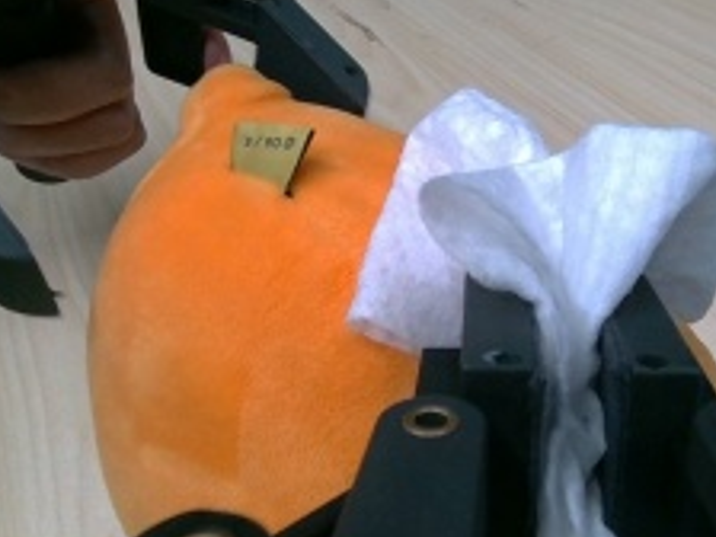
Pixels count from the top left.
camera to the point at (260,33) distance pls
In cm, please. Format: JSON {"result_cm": 18.4}
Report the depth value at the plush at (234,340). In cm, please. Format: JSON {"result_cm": 9.9}
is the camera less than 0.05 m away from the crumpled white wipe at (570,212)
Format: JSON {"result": false}
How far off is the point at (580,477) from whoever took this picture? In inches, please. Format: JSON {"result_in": 3.2}
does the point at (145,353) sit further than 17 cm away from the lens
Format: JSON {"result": false}
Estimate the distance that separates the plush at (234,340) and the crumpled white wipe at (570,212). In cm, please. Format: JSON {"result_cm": 4.9}
